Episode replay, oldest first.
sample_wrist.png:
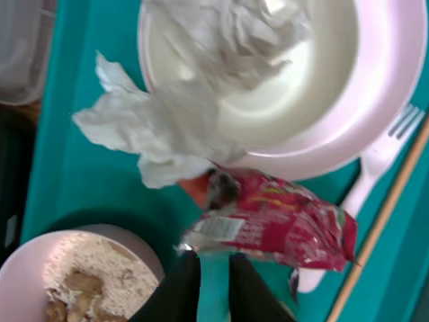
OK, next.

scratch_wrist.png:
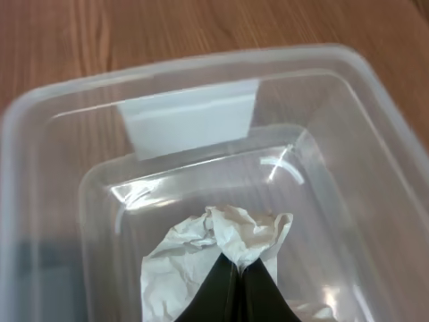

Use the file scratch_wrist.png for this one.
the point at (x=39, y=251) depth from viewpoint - 5.3 inches
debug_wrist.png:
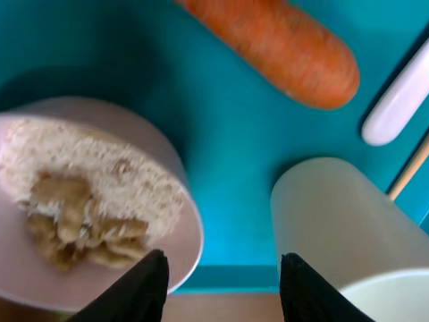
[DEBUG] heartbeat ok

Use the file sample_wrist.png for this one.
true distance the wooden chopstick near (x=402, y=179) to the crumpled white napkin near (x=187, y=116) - 6.8 inches
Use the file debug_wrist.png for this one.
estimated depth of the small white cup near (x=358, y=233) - 4.4 inches
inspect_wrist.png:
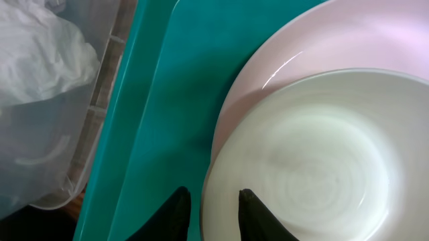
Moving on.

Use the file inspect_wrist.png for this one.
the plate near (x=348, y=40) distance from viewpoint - 4.6 inches
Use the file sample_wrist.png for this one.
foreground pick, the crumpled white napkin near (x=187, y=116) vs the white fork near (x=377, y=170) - the crumpled white napkin
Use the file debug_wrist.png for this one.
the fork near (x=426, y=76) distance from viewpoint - 5.3 inches
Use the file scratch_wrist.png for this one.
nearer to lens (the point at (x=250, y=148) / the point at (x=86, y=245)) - the point at (x=86, y=245)
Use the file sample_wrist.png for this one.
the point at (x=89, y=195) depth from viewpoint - 9.0 inches
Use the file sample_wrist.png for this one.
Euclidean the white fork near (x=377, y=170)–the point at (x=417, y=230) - 2.3 inches
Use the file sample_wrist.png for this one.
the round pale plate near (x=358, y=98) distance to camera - 8.1 inches
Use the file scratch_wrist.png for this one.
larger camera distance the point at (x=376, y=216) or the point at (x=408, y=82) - the point at (x=408, y=82)
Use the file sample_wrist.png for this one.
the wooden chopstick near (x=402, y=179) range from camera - 8.5 inches
